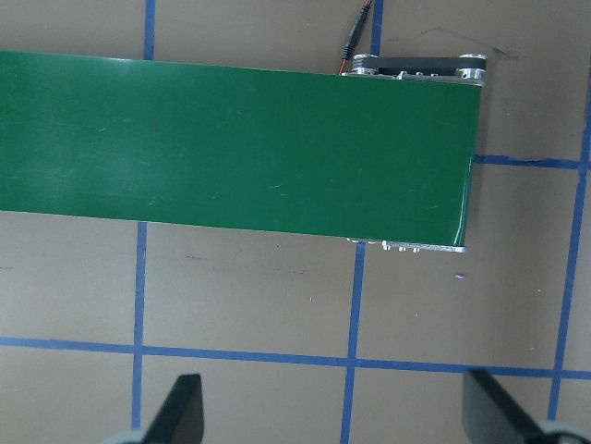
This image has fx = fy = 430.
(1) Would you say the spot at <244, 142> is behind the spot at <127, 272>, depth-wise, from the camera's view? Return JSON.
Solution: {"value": false}
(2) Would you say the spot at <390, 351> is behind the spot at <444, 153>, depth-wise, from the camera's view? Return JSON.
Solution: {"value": true}
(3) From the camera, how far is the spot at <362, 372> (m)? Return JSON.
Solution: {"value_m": 0.487}
